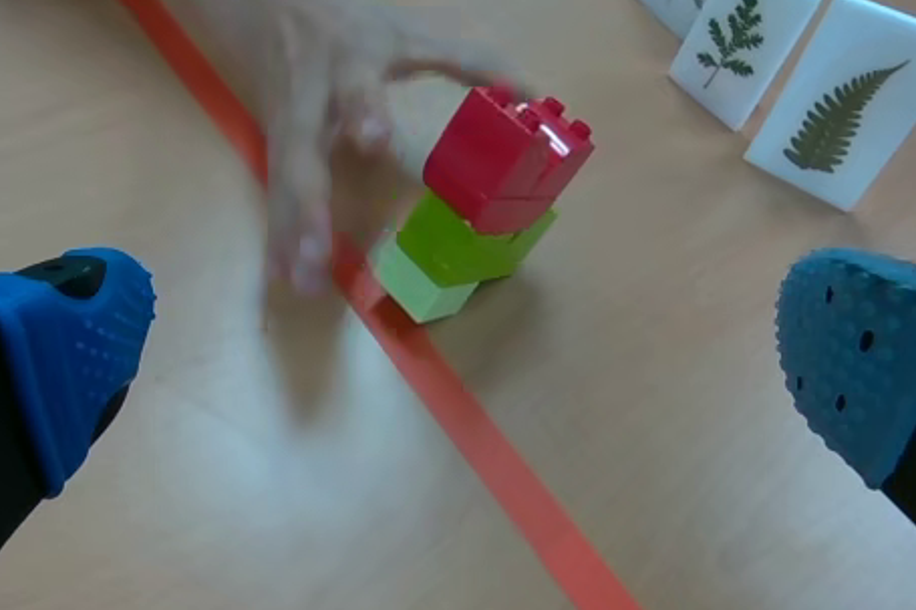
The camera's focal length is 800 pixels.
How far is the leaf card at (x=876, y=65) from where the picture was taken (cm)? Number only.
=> 38.2
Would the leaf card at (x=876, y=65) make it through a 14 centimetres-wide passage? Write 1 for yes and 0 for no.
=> 1
